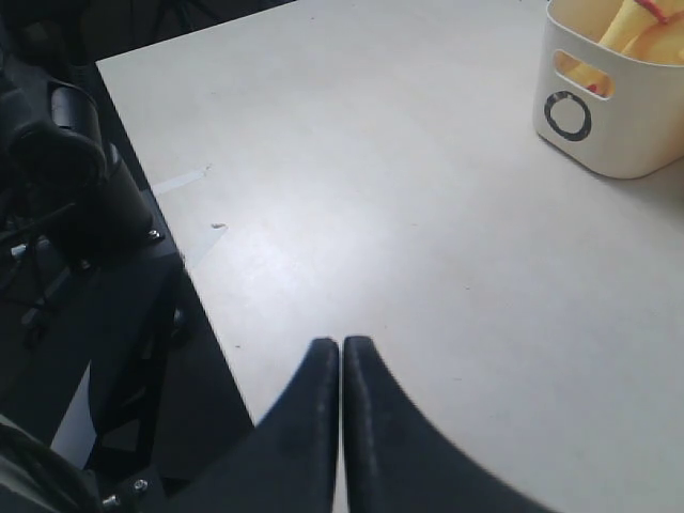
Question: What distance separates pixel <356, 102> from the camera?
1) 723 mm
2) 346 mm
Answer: 1

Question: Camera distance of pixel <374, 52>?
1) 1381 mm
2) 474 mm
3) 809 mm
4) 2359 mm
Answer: 3

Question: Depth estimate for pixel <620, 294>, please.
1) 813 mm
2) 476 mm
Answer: 2

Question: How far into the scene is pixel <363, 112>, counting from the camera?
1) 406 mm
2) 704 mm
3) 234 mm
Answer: 2

